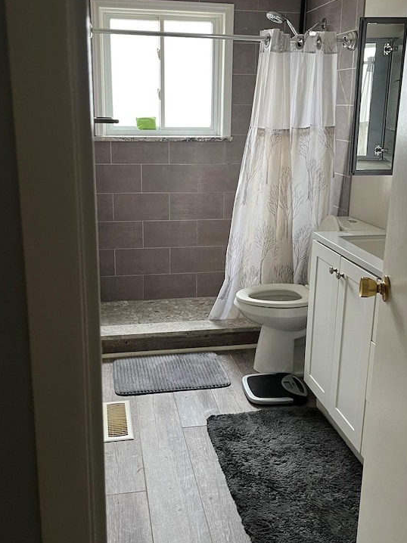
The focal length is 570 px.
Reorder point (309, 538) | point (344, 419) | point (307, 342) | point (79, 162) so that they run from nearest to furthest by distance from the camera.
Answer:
point (79, 162)
point (309, 538)
point (344, 419)
point (307, 342)

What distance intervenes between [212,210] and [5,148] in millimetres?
3631

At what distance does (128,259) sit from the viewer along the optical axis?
4.28 m

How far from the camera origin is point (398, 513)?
1.47 metres

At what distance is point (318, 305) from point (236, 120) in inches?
73.5

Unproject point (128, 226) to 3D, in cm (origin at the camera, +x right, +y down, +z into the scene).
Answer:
(-55, -33, 422)

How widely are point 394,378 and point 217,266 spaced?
2994 mm

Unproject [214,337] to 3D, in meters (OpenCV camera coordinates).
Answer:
(0.07, 0.43, 3.72)

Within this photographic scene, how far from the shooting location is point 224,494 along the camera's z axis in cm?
235

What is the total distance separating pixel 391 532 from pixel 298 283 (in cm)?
218

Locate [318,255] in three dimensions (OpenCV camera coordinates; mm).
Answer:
(560, -80, 2798)

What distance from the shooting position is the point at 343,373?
8.24 ft

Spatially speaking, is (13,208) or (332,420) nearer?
(13,208)

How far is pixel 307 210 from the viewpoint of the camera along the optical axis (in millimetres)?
3497

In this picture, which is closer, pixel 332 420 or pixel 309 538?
pixel 309 538

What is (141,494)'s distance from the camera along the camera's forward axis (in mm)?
2355

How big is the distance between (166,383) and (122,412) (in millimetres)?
369

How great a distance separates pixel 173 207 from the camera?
4235 millimetres

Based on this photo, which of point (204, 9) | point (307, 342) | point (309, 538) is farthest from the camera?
point (204, 9)

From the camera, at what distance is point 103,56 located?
12.9ft

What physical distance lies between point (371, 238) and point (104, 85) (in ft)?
7.40

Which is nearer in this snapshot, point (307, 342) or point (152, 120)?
point (307, 342)

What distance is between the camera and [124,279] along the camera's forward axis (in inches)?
170
